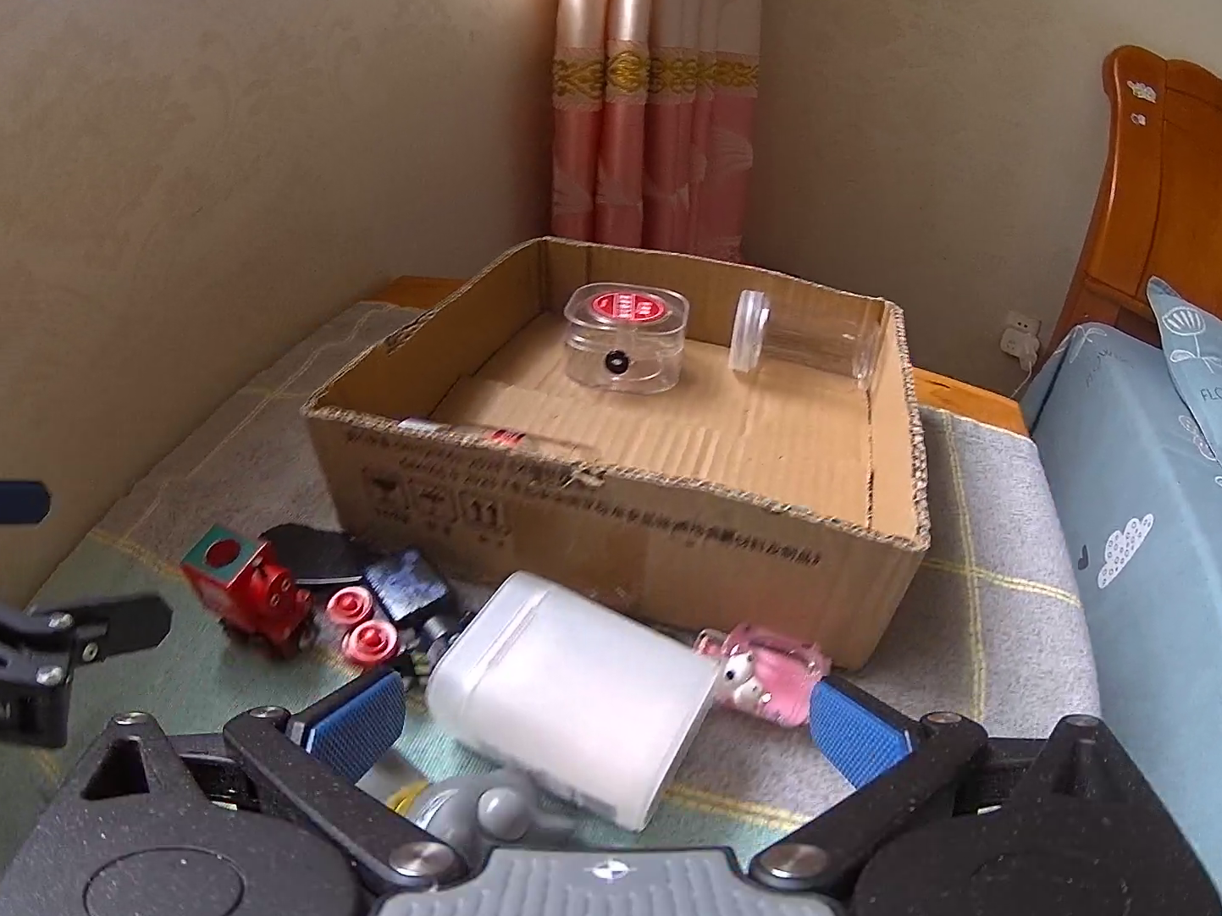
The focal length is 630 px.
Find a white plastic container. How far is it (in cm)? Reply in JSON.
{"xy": [572, 696], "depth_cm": 19.6}
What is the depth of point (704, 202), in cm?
92.2
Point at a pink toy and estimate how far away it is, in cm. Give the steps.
Location: (767, 670)
Edges: (744, 712), (770, 631)
Apparent size = sqrt((770 - 744)^2 + (712 - 631)^2) = 85 px
Actual size ≈ 3.2 cm
Distance from the camera = focal length * actual size / apparent size = 630 * 3.2 / 85 = 23.7 cm
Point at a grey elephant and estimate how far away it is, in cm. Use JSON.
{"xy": [488, 810], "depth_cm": 16.9}
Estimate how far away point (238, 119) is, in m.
0.31
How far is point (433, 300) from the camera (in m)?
0.50
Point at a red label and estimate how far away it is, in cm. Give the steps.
Location: (628, 307)
Edges: (591, 304), (665, 308)
Apparent size = sqrt((665 - 591)^2 + (308 - 304)^2) = 74 px
Actual size ≈ 4.5 cm
Distance from the camera = focal length * actual size / apparent size = 630 * 4.5 / 74 = 38.3 cm
